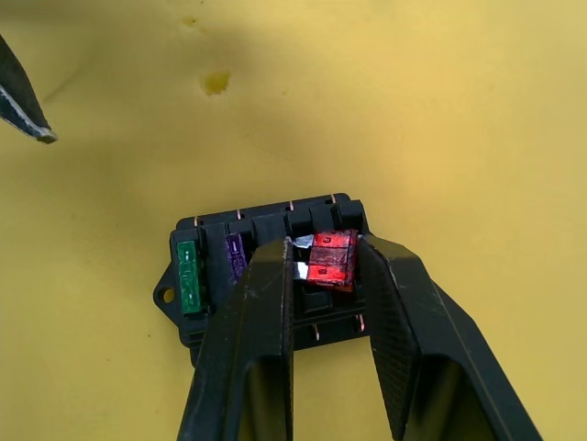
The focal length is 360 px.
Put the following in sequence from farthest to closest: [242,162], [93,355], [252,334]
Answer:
[242,162] > [93,355] > [252,334]

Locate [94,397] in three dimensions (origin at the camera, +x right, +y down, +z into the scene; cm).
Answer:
(-6.2, 5.6, 11.0)

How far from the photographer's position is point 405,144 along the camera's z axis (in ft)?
0.459

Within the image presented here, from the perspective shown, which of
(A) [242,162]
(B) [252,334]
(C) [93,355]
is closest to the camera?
(B) [252,334]

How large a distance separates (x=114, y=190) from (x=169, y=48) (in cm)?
6.6

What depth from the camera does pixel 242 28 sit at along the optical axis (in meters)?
0.153

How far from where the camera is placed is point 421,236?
0.127 meters

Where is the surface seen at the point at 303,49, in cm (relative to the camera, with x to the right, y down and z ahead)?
(0.4, -7.1, 15.1)

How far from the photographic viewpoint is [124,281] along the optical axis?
12.0 centimetres

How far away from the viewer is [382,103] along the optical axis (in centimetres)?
14.5

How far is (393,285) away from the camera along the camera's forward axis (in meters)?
0.070

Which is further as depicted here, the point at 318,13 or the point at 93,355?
the point at 318,13

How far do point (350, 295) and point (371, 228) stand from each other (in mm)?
31

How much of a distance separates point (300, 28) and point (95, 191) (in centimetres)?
10.7

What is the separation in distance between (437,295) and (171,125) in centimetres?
11.5

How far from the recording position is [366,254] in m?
0.093

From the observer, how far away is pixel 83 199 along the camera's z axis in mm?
127

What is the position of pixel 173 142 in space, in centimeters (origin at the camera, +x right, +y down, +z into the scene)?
(-4.6, -2.8, 13.7)

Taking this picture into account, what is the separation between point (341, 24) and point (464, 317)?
0.137m

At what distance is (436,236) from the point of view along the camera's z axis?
0.419ft

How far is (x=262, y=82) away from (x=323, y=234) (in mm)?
74

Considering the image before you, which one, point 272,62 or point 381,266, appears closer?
point 381,266

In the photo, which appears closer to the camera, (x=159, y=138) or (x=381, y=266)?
(x=381, y=266)
